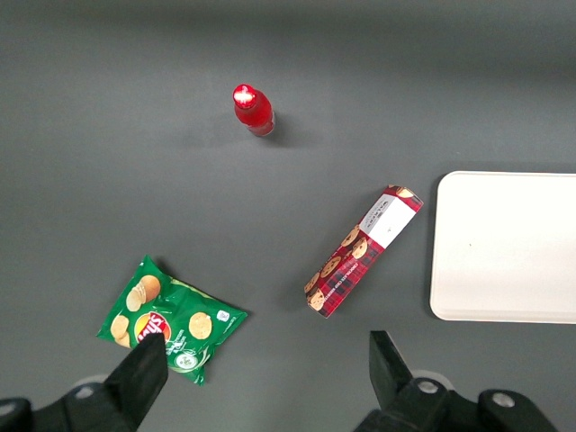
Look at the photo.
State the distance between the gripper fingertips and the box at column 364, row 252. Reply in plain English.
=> The distance from the fingertips to the box at column 364, row 252 is 38.6 centimeters.
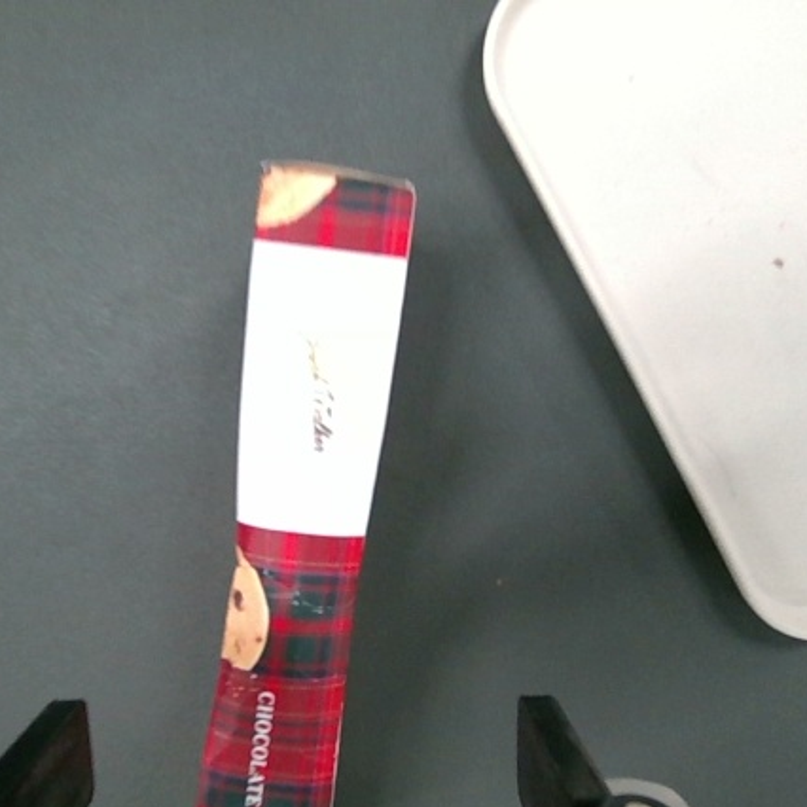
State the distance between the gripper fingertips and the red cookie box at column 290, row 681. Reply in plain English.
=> The distance from the fingertips to the red cookie box at column 290, row 681 is 3.1 centimeters.
